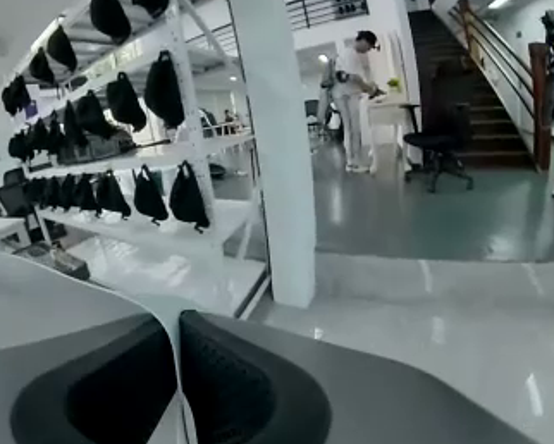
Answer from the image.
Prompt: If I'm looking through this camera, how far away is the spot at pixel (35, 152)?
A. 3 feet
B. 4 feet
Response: B

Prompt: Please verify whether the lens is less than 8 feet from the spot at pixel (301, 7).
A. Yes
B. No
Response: B

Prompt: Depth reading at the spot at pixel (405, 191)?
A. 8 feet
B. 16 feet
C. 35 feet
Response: A

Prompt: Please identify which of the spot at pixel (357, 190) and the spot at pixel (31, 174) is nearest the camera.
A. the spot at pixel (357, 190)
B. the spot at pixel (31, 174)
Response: B

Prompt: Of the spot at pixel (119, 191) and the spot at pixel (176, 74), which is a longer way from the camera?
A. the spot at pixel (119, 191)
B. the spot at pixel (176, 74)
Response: A

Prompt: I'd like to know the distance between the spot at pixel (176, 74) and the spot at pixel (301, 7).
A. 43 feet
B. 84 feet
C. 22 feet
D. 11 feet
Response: C

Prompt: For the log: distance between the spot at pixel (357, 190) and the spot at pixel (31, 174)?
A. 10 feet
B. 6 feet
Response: A

